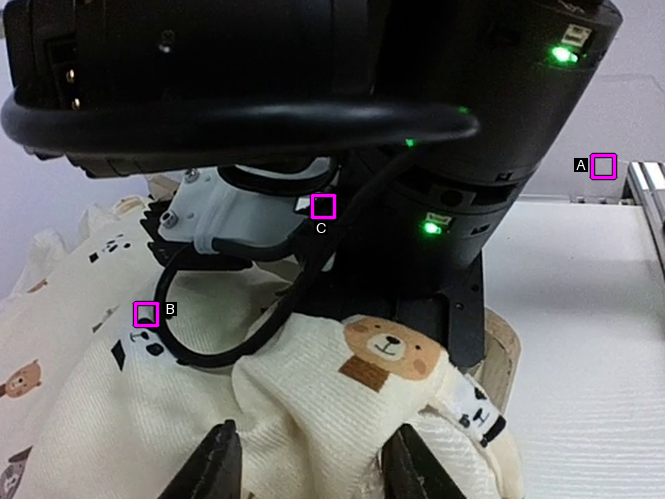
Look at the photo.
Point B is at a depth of 6.3 in.
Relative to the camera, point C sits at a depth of 5.2 in.
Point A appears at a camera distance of 16.8 in.
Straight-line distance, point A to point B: 19.7 in.
